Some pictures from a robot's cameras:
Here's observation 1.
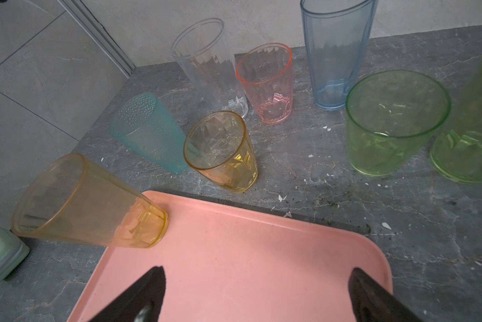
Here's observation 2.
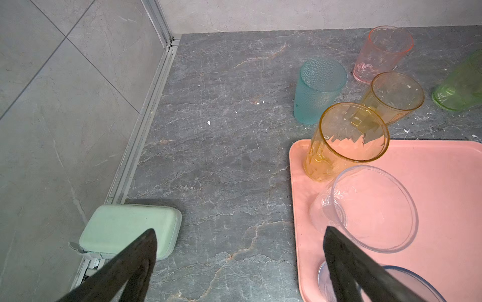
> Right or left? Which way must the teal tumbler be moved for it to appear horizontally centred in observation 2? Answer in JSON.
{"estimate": "left"}
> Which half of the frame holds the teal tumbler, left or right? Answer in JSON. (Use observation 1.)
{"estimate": "left"}
